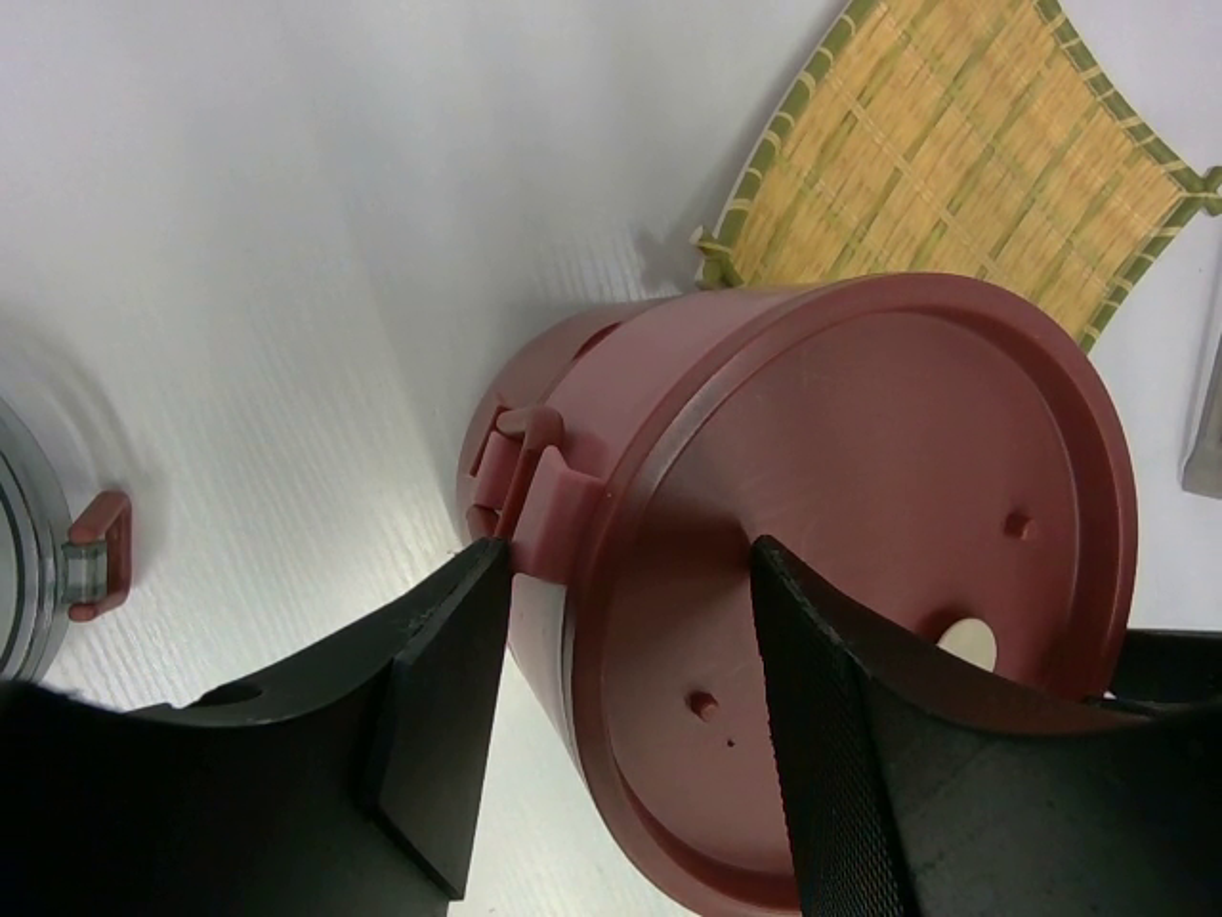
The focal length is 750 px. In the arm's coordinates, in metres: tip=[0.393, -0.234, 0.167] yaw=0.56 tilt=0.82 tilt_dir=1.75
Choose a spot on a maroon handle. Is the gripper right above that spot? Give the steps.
Maroon handle: pixel (107, 516)
Going straight down, the gripper lands at: (625, 555)
Gap right in the picture ≈ -0.121 m
Gap up in the picture ≈ -0.007 m (measured parallel to the ground, though from here the point appears above the landing spot)
Picture right, in the arm's axes = (cos(yaw), sin(yaw)) = (cos(0.56), sin(0.56)) = (0.847, 0.531)
Picture up, in the arm's axes = (-sin(yaw), cos(yaw)) = (-0.531, 0.847)
Move = gap right * picture right + gap up * picture up = -0.121 * (0.847, 0.531) + (-0.007) * (-0.531, 0.847) = (-0.099, -0.070) m
Target = tip + move = (0.393, -0.234) + (-0.099, -0.070) = (0.294, -0.304) m
Length of the move = sqrt((-0.099)^2 + (-0.070)^2) = 0.121 m
Lined up (within 0.02 m)? 0.121 >= 0.02, so no
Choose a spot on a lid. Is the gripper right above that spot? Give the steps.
Lid: pixel (909, 428)
Going straight down, the gripper lands at: (625, 555)
Gap right in the picture ≈ 0.062 m
Gap up in the picture ≈ 0.024 m
Picture right, in the arm's axes = (cos(yaw), sin(yaw)) = (cos(0.56), sin(0.56)) = (0.847, 0.531)
Picture up, in the arm's axes = (-sin(yaw), cos(yaw)) = (-0.531, 0.847)
Move = gap right * picture right + gap up * picture up = 0.062 * (0.847, 0.531) + 0.024 * (-0.531, 0.847) = (0.040, 0.053) m
Target = tip + move = (0.393, -0.234) + (0.040, 0.053) = (0.433, -0.181) m
Length of the move = sqrt(0.040^2 + 0.053^2) = 0.066 m
Lined up (within 0.02 m)? 0.066 >= 0.02, so no
